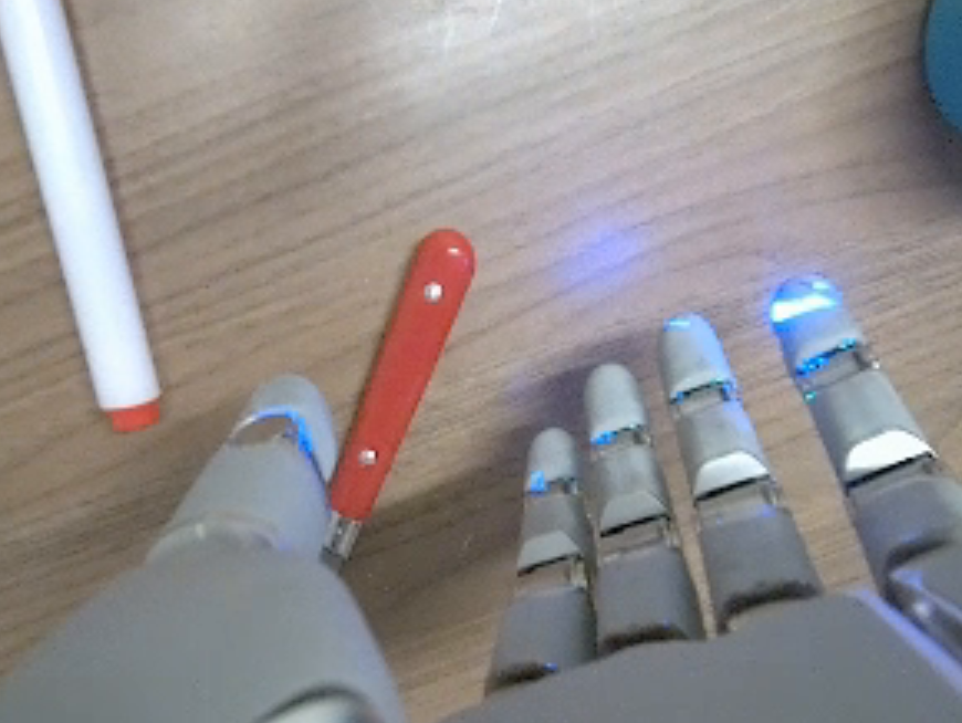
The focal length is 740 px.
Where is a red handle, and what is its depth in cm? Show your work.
Location: (442, 270)
Edges: (349, 518), (455, 232)
Apparent span = √((455 − 349)² + (518 − 232)²) = 305 px
Physical span ≈ 8.5 cm
Depth = focal length × physical span ÷ apparent span = 740 × 8.5 ÷ 305 = 20.6 cm
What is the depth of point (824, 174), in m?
0.223
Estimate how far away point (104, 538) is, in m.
0.235
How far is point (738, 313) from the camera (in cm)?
23.3
